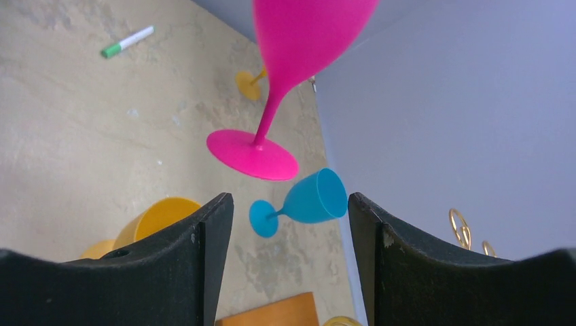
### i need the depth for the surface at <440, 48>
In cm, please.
72.1 cm or so.

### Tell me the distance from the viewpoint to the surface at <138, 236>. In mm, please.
The camera is 236 mm from the surface at <138, 236>.

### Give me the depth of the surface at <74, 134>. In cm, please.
Its depth is about 37.2 cm.

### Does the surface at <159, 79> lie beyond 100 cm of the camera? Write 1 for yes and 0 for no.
0

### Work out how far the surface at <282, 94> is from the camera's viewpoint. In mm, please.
I'd estimate 207 mm.

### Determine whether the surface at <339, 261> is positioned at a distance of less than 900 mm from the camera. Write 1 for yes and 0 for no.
1

